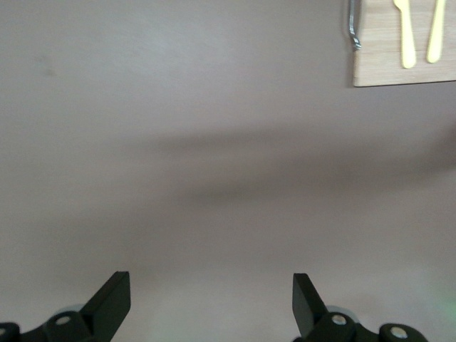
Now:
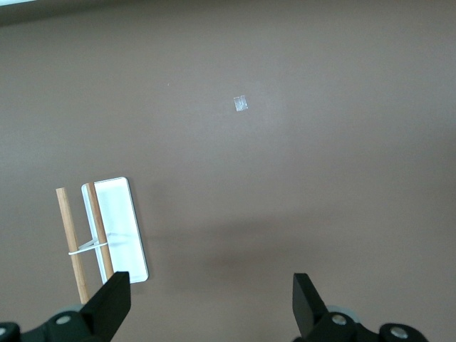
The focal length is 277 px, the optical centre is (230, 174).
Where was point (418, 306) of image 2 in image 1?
[256, 295]
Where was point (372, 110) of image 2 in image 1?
[220, 94]
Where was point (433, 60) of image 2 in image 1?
[294, 38]
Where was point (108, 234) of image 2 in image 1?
out of view
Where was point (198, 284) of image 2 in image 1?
[12, 287]
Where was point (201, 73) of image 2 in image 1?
out of view
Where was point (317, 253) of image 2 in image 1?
[153, 251]
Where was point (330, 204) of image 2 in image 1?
[167, 201]
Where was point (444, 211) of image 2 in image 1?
[289, 210]
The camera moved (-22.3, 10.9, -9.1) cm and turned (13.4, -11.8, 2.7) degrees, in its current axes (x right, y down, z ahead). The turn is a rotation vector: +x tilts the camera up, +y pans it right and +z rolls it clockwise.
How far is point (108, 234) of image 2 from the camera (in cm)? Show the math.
Same point in image 1: out of view, so can't triangulate
Estimated depth ≈ 62.0 cm
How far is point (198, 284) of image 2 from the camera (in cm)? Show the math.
Same point in image 1: (12, 287)
Lens distortion: small
Without the rotation = (12, 287) rotated by (-13.4, 11.8, -2.7) degrees = (79, 359)
Shift in x = 79 - 198 = -119 px
Pixels from centre = 79 - 230 = -151 px
Depth = (focal length · move right - pixels from centre · move ahead) / shift = (277 · (-22.3) - (-151) · (-9.1)) / (-119) = (-6177.1 - 1374.1) / (-119) = -7551.2 / (-119) = 63.5 cm
